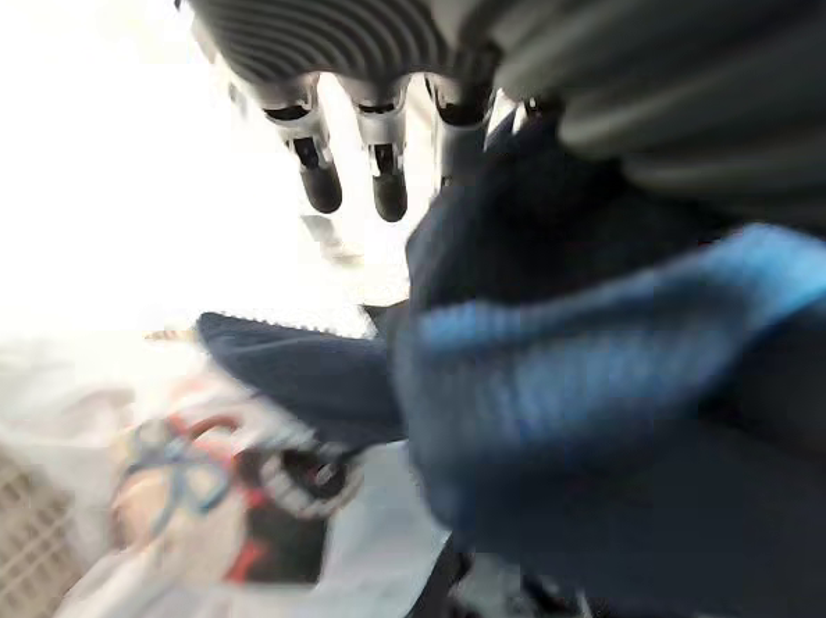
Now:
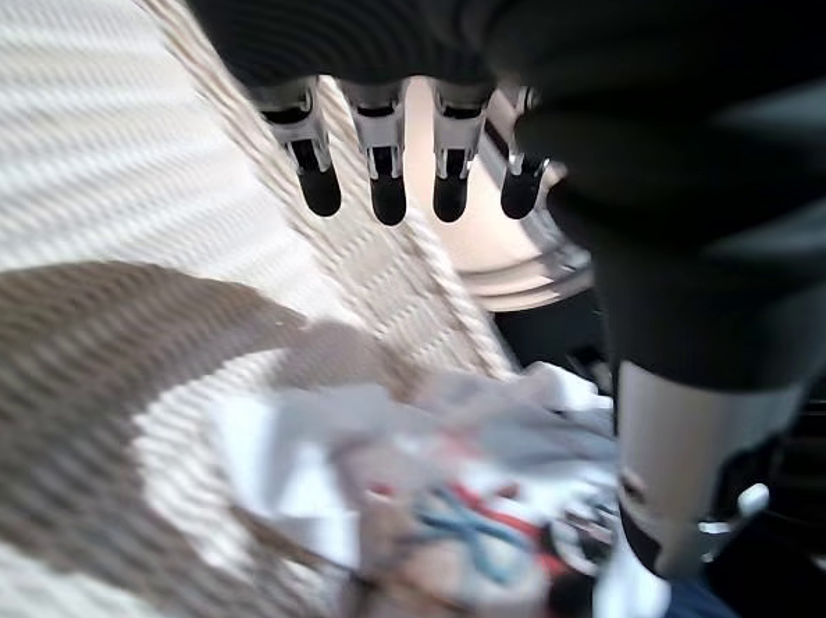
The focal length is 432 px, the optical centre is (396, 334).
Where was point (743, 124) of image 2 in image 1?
on the gripper
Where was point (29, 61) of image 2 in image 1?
out of view
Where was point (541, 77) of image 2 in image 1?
on the gripper
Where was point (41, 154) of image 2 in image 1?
out of view
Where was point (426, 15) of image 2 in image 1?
on the gripper
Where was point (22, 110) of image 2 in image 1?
out of view
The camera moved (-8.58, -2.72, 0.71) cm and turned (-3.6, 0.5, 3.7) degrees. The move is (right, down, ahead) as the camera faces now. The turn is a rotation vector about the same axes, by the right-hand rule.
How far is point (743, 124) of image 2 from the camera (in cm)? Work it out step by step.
In image 1: it moves with the camera, so can't triangulate
Estimated depth ≈ 4.3 cm
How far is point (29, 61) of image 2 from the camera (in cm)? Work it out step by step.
In image 1: out of view, so can't triangulate
Estimated depth ≈ 15.1 cm
